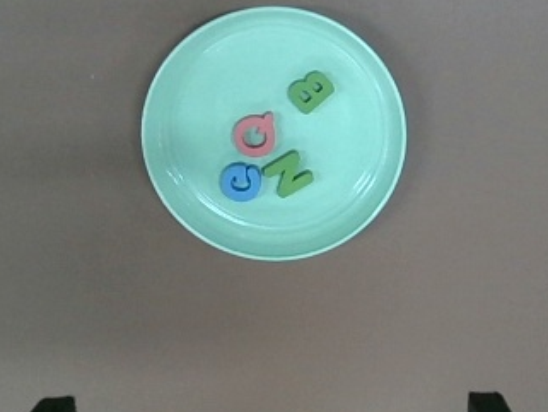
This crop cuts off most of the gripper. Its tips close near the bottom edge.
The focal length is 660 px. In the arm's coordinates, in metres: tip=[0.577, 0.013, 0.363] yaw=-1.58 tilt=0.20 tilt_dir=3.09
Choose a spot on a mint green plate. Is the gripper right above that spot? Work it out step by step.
Mint green plate: pixel (291, 64)
Going straight down, the gripper lands at: (300, 100)
Gap right in the image ≈ -0.007 m
Gap up in the image ≈ 0.027 m
Image right, in the arm's axes = (cos(yaw), sin(yaw)) = (cos(-1.58), sin(-1.58)) = (-0.009, -1.000)
Image up, in the arm's axes = (-sin(yaw), cos(yaw)) = (1.000, -0.009)
Move = gap right * image right + gap up * image up = -0.007 * (-0.009, -1.000) + 0.027 * (1.000, -0.009) = (0.027, 0.007) m
Goal = tip + move = (0.577, 0.013) + (0.027, 0.007) = (0.604, 0.020) m
Distance to move = sqrt(0.027^2 + 0.007^2) = 0.028 m
Lined up (within 0.02 m)? 0.028 >= 0.02, so no
